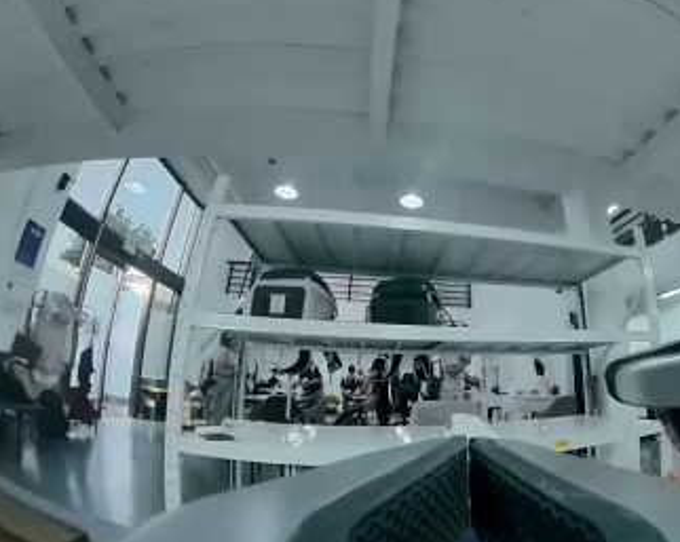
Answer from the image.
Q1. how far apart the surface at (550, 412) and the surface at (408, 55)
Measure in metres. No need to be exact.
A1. 3.5

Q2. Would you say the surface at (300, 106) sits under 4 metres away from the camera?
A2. yep

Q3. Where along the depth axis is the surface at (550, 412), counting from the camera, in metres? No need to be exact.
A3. 2.7

